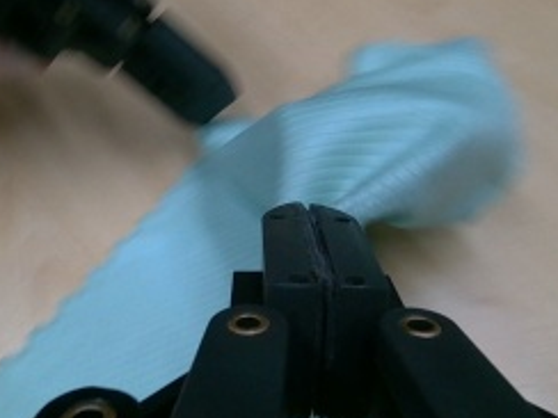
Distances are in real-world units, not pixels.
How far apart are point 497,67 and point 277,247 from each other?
206 mm

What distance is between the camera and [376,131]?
14.5cm

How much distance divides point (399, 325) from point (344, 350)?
0.01 metres

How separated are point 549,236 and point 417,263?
0.177ft

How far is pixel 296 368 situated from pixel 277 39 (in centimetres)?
21.6

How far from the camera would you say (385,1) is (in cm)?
28.0

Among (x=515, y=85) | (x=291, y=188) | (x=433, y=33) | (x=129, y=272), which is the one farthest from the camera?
(x=433, y=33)

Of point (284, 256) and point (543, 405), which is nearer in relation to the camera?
point (284, 256)

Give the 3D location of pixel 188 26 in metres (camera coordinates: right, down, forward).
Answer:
(-0.049, -0.098, 0.270)

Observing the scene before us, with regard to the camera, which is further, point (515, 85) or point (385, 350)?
point (515, 85)

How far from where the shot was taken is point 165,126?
0.23m

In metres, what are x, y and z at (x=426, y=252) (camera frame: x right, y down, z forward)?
(0.056, 0.017, 0.190)

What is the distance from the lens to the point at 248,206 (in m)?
0.19

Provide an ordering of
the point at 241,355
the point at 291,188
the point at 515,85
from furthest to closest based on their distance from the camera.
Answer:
the point at 515,85
the point at 291,188
the point at 241,355

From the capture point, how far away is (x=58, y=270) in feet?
0.61

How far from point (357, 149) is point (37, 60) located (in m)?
0.13

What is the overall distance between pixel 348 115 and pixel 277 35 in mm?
135

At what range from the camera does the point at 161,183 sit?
0.689 feet

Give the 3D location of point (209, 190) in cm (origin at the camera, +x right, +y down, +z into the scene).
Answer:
(-2.9, -0.7, 20.3)

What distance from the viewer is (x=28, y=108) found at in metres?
0.24

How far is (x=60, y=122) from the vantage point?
0.23 m

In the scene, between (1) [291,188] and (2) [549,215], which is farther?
(2) [549,215]

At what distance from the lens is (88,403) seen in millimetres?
59
